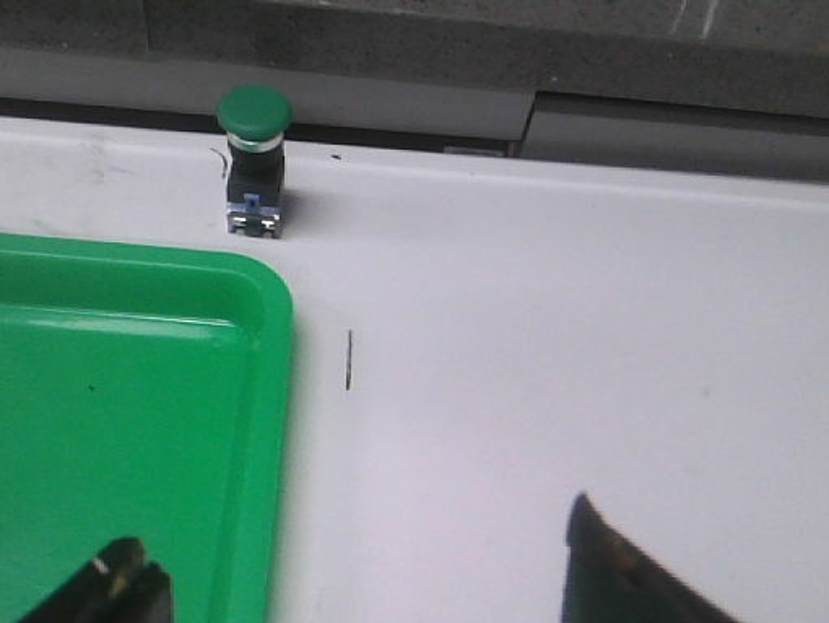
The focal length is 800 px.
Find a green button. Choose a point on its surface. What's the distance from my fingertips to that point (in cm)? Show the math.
Where the fingertips would meet: pixel (366, 591), depth ≈ 11.7 cm
Green button: pixel (256, 113), depth ≈ 40.2 cm
Ahead = object depth - fingertip depth = 40.2 - 11.7 = 28.5 cm
Right of the fingertips ≈ -4.8 cm
Down from the fingertips ≈ -16.1 cm
Distance = √(ahead² + right² + down²) = √(28.5² + (-4.8)² + (-16.1)²) = 33.1 cm
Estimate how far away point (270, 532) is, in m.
0.32
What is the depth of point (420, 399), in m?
0.40
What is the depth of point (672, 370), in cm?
42.5
